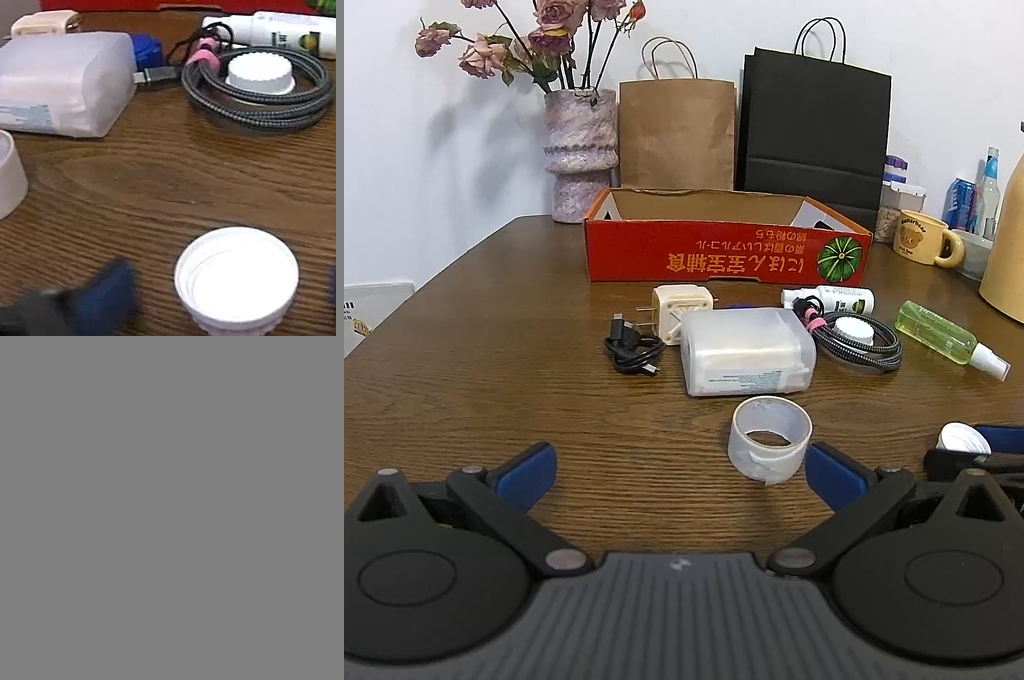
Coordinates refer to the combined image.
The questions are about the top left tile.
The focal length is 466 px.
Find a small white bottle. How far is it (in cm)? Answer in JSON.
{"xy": [274, 33], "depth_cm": 30.8}
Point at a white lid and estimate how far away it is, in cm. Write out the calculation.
Position in the image: (259, 85)
Endpoints: (228, 69), (293, 76)
Span in the image = sqrt((293 - 228)^2 + (76 - 69)^2) = 65 px
Physical span: about 3.8 cm
Distance = focal length * physical span / span in the image = 466 * 3.8 / 65 = 27.2 cm
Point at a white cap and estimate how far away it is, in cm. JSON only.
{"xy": [236, 284], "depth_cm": 15.0}
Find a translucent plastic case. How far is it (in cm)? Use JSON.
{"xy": [55, 94], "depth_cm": 22.6}
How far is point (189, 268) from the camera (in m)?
0.157
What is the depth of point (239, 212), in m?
0.200
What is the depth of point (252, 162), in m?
0.227
